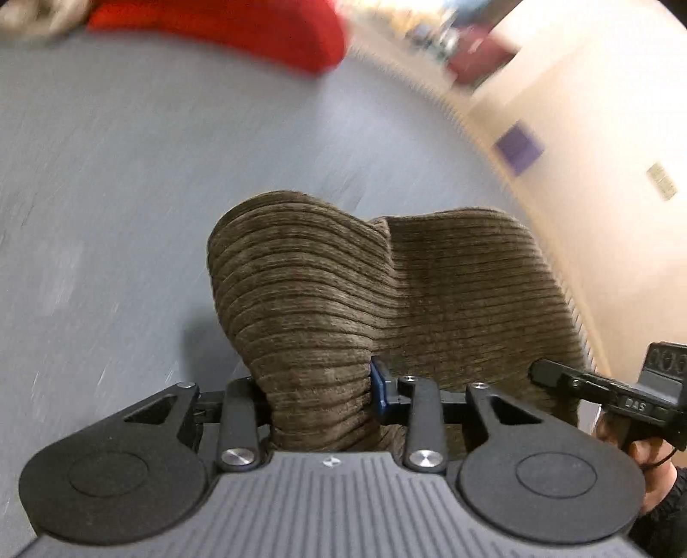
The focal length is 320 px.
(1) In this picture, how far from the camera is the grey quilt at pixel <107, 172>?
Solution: I'd say 0.228 metres.
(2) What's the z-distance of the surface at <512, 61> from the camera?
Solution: Close to 1.036 metres.
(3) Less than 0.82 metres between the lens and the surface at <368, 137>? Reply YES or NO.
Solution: YES
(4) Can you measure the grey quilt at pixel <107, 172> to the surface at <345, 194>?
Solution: Somewhere around 0.278 metres.
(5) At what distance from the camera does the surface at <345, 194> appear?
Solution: The camera is 0.392 metres from the surface at <345, 194>.
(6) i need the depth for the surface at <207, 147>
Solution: It's 0.319 metres away.
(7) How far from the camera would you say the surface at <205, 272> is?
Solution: 0.224 metres, roughly.
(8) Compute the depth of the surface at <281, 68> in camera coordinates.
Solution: Somewhere near 0.596 metres.
